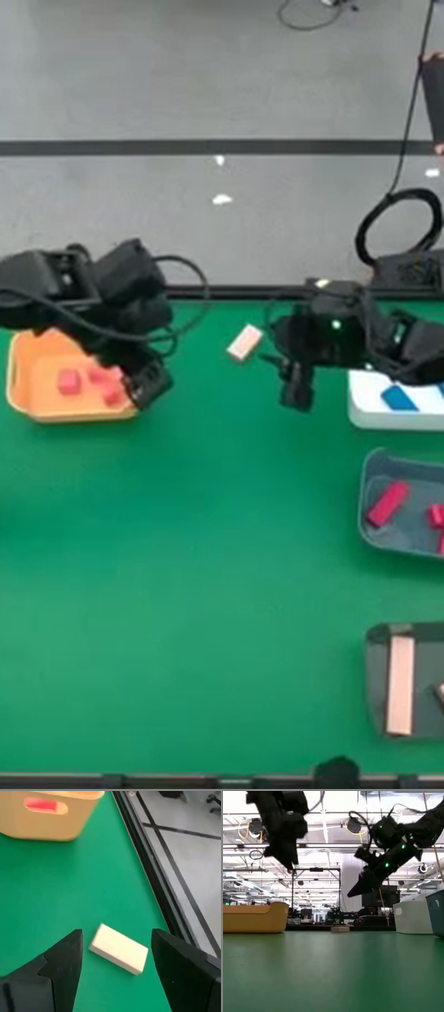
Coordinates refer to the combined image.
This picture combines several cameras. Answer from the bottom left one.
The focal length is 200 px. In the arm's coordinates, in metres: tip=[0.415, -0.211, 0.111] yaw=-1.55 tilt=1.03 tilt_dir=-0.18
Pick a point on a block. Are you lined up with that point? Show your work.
Block: at (118, 948)
Spot straight below the gripper: (73, 985)
Error right in the image ≈ 0.044 m
Error up in the image ≈ 0.037 m
Image right, in the arm's axes = (cos(yaw), sin(yaw)) = (cos(-1.55), sin(-1.55)) = (0.021, -1.000)
Image up, in the arm's axes = (-sin(yaw), cos(yaw)) = (1.000, 0.021)
Move = error right × image right + error up × image up = 0.044 × (0.021, -1.000) + 0.037 × (1.000, 0.021) = (0.038, -0.043) m
Target = tip + move = (0.415, -0.211) + (0.038, -0.043) = (0.453, -0.254) m
Length of the move = √(0.038² + (-0.043)²) = 0.057 m
Lined up (within 0.02 m)? 0.057 ≥ 0.02, so no
